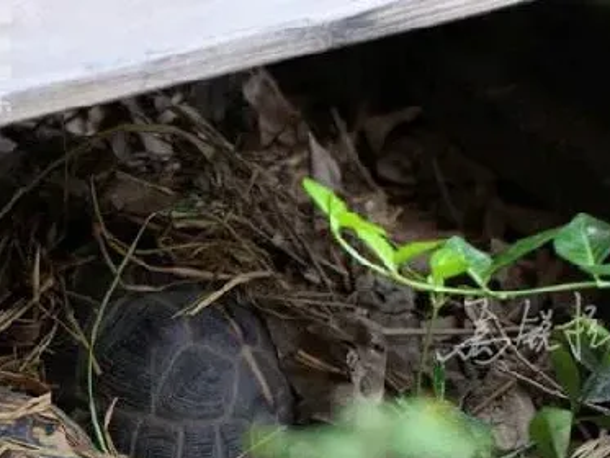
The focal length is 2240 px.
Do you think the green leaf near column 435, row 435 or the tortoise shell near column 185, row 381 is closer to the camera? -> the green leaf
